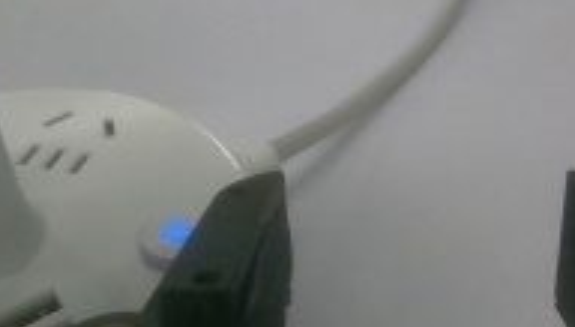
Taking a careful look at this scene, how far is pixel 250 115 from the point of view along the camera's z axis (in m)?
0.218

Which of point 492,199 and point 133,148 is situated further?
point 492,199

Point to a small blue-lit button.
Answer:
[175,232]

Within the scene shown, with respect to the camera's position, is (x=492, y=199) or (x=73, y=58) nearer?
(x=492, y=199)

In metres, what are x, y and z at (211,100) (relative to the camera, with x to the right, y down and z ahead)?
(-0.025, -0.021, 0.225)

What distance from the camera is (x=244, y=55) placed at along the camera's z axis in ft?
0.807

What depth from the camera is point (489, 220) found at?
0.595ft

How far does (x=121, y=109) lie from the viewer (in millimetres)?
173

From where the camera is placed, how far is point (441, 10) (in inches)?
10.57

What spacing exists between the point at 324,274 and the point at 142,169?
0.172 ft

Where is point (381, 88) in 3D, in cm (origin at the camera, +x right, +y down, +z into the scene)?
(3.3, -2.6, 22.6)

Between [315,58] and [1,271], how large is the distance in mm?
144

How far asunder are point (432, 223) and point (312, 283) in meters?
0.040

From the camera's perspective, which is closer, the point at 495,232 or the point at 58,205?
the point at 58,205

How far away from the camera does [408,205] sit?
0.186m

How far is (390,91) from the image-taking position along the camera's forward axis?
229 mm

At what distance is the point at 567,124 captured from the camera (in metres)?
0.215

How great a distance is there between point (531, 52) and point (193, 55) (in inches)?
5.17
